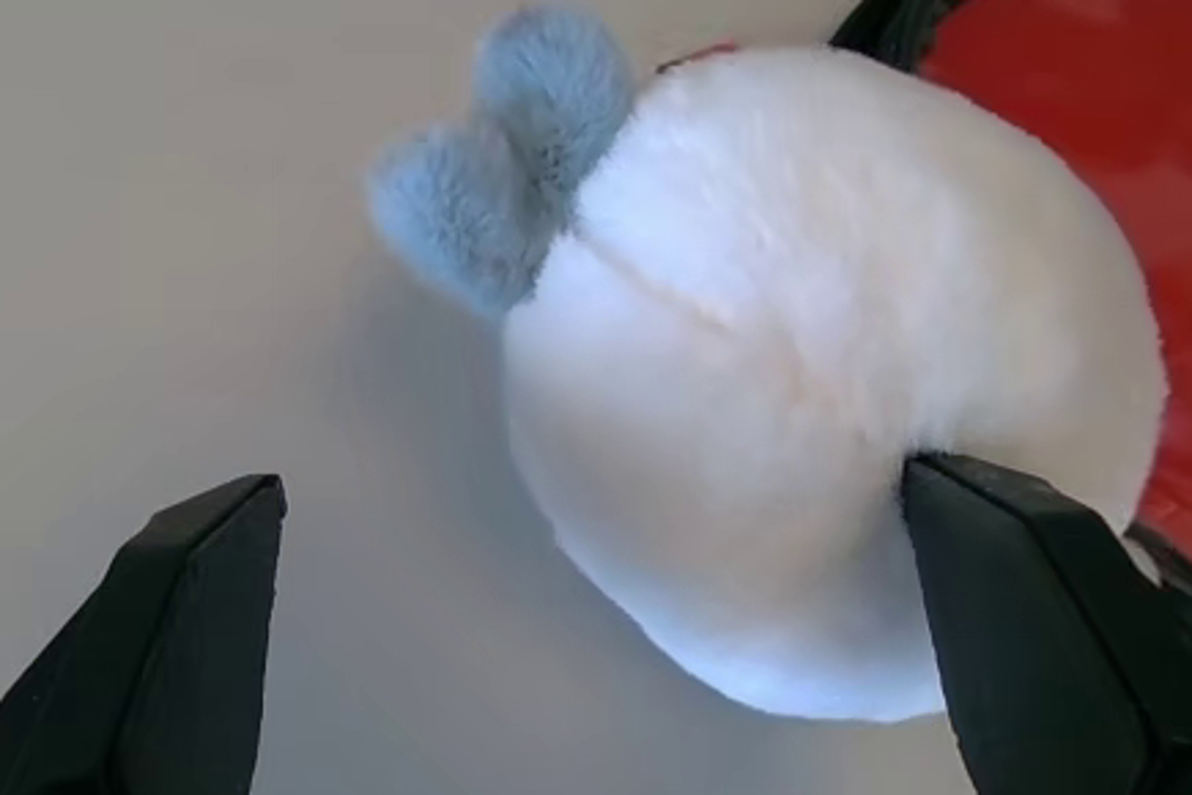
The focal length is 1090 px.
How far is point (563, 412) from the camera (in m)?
0.12
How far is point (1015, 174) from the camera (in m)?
0.12
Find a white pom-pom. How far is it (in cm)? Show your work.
Pixel: (845, 445)
Edges: (554, 539), (982, 111)
Size in pixels = √((982 - 554)² + (539 - 111)²) = 605 px
Real size ≈ 6.9 cm
Distance from the camera = focal length × real size / size in pixels = 1090 × 6.9 / 605 = 12.4 cm
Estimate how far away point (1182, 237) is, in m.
0.20
